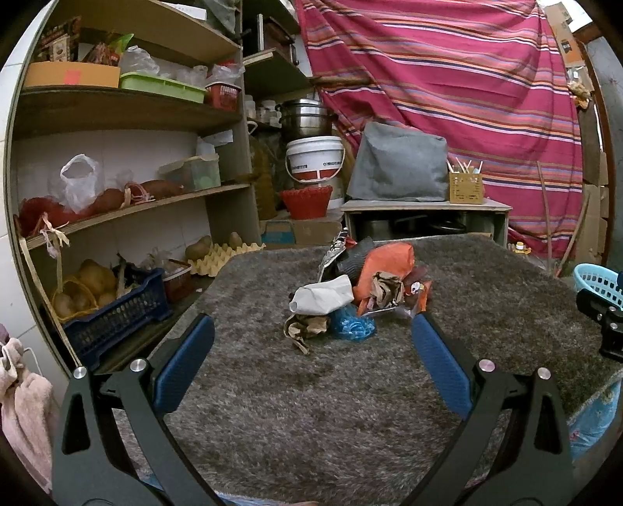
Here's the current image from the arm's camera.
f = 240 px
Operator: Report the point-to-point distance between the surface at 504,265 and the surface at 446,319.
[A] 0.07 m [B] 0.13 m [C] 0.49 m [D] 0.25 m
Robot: [D]
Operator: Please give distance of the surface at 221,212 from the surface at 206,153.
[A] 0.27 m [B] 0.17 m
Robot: [A]
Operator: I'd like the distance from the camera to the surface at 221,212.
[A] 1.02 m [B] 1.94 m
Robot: [A]
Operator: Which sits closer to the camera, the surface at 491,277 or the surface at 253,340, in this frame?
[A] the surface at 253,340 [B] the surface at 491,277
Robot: [A]
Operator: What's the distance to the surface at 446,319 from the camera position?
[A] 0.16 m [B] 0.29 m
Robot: [B]
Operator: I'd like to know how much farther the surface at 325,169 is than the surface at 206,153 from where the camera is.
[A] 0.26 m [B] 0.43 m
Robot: [A]
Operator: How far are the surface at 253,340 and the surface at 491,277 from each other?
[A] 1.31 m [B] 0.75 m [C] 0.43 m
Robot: [C]
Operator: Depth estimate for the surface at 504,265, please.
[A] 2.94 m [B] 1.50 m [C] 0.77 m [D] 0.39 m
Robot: [D]
